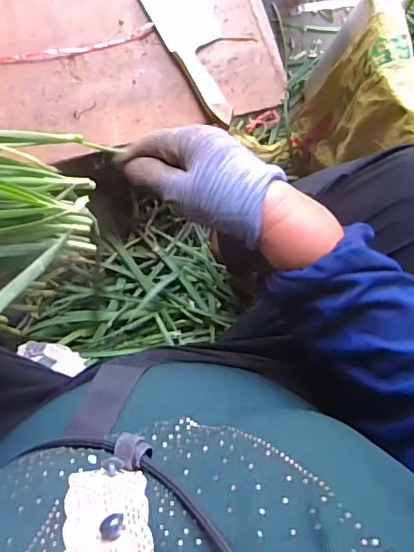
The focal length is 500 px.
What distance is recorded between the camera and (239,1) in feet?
2.03

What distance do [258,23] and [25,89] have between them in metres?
0.31

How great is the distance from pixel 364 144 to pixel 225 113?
0.570ft

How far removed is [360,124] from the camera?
0.59m

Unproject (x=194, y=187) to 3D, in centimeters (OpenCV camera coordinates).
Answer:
(-0.9, -6.5, 36.0)

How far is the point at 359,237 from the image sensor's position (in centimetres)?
35.9

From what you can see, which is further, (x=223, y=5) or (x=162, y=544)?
(x=223, y=5)

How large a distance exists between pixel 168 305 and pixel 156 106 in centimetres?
28.4

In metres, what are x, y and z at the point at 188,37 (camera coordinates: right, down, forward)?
(-0.023, -0.304, 0.603)

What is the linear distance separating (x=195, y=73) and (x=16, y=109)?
0.748 ft

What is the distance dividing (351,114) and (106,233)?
37.9cm

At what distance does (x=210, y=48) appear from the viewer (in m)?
0.61

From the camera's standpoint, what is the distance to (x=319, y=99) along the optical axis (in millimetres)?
705

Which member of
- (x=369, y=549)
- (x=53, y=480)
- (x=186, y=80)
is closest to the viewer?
(x=369, y=549)

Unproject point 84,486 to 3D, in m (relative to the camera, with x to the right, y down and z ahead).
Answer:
(-0.060, 0.101, 0.258)

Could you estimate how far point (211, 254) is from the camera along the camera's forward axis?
0.78 meters

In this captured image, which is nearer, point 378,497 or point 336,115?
point 378,497

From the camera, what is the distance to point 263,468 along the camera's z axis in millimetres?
261

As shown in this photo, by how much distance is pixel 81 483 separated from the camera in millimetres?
261

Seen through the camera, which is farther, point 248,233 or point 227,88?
point 227,88

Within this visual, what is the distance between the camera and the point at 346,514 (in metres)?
0.24

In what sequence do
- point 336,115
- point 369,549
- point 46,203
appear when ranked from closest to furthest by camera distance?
point 369,549 < point 46,203 < point 336,115

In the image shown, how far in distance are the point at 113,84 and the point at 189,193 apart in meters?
0.32
